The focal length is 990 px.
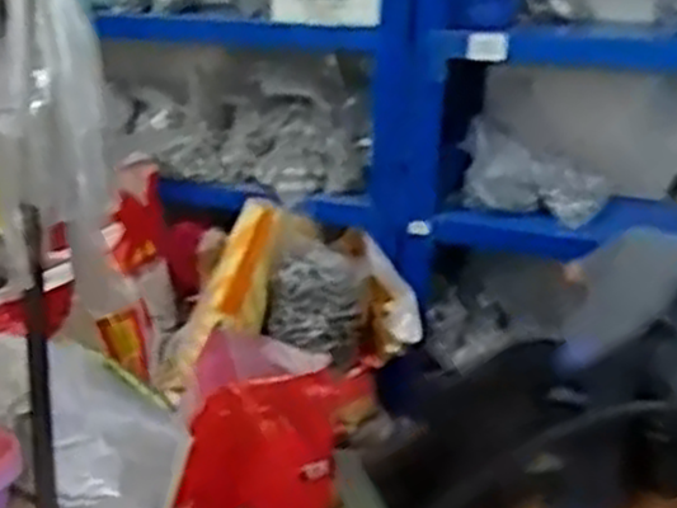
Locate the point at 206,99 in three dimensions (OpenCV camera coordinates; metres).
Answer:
(-0.375, -0.439, 2.784)

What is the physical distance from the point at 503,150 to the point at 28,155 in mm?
1482

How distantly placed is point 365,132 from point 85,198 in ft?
4.714

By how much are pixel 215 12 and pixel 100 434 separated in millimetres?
1559

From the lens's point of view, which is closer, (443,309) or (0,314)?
(0,314)

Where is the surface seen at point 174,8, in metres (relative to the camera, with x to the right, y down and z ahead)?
(-0.401, -0.603, 2.394)

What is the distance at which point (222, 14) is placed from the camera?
2503 millimetres

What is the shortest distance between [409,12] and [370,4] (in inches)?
3.55

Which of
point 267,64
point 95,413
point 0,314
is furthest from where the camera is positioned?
point 267,64

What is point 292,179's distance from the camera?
97.55 inches

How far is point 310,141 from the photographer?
2499 mm

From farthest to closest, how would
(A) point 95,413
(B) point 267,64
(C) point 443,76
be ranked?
(B) point 267,64
(C) point 443,76
(A) point 95,413

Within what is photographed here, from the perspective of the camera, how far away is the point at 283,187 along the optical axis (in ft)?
8.123

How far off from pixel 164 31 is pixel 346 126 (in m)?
0.499

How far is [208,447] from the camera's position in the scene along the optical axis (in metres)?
1.536

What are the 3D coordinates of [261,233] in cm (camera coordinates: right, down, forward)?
(-18.0, -4.9, 228.4)

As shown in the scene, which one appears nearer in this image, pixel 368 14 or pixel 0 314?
pixel 0 314

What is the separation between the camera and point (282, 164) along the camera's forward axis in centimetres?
259.8

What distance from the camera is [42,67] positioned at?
3.144 feet

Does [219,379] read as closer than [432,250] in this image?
Yes

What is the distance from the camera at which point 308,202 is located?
2470 mm

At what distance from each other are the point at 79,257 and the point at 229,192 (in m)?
1.104

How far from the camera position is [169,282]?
264.6 cm
